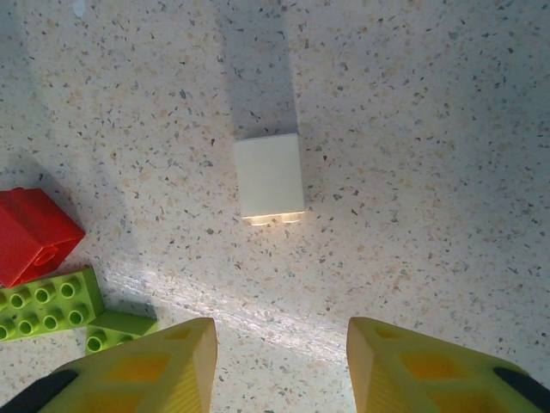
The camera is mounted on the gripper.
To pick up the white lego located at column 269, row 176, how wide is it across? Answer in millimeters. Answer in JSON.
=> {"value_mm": 30}
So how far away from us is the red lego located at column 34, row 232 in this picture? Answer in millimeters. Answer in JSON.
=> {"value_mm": 165}
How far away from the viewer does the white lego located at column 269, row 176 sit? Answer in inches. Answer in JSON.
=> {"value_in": 6.4}
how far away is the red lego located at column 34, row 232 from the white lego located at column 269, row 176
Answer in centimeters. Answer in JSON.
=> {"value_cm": 12.0}
